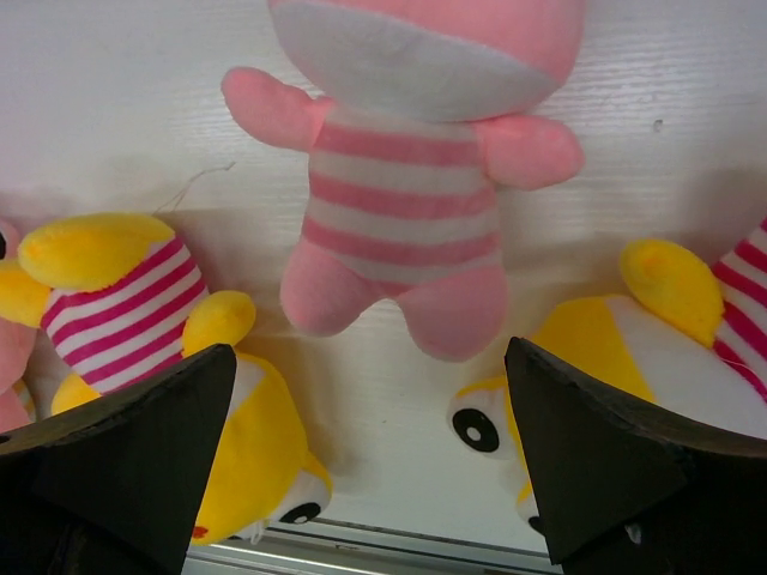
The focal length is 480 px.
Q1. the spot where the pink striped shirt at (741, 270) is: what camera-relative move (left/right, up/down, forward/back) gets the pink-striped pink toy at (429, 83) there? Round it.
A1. 4 in to the right, then 2 in down, then 1 in forward

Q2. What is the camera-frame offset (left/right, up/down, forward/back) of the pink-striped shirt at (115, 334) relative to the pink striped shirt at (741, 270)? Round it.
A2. 10 in to the left, then 1 in down, then 2 in forward

